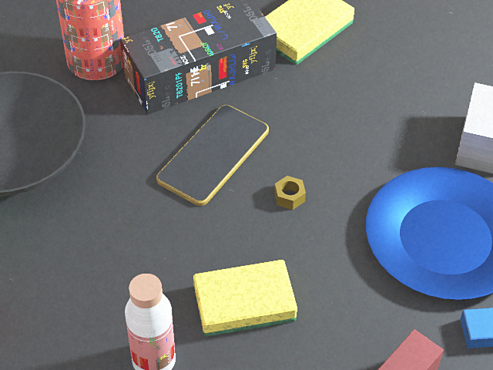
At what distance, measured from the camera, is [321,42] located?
1347 mm

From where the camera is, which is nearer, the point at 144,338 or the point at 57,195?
the point at 144,338

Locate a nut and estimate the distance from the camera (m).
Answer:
(290, 199), 1.177 m

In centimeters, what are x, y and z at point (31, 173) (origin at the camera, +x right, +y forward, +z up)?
(-24.9, 121.2, 1.3)

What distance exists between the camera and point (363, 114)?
1.282m

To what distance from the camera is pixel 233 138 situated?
1245mm

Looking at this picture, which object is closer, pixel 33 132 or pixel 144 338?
pixel 144 338

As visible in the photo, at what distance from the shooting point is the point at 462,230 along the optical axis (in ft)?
3.835

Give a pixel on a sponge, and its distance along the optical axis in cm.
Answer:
(244, 297), 108.6 cm

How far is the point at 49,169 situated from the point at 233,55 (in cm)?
26.0

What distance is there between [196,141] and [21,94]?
0.725 ft

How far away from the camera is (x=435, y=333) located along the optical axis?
1091 mm

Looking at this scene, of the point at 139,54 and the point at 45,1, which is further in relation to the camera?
the point at 45,1

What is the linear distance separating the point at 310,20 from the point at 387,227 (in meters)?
0.327

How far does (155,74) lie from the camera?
4.041 ft

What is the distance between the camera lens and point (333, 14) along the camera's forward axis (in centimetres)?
135.6

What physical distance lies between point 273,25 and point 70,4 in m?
0.271

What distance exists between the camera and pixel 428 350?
1024 mm

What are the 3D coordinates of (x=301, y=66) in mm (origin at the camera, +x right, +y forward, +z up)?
(70, 1332, 150)
